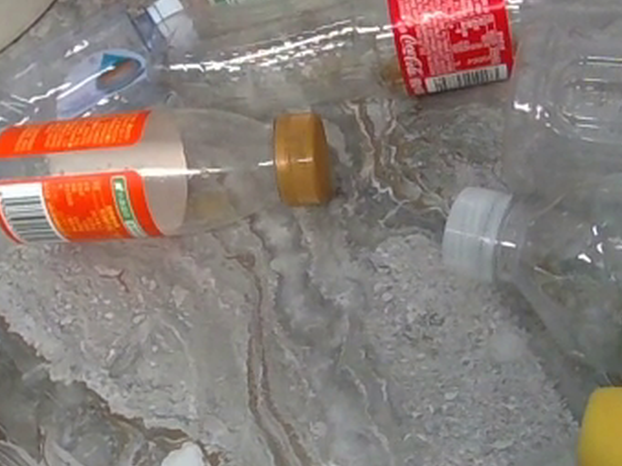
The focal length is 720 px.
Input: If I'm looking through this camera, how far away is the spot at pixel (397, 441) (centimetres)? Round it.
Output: 26
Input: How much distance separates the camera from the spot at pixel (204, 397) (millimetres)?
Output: 290
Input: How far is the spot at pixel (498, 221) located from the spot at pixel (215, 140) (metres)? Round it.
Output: 0.12
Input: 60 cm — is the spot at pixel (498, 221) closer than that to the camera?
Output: Yes.
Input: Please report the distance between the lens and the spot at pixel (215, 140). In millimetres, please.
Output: 302
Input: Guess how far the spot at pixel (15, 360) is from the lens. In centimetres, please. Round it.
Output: 32
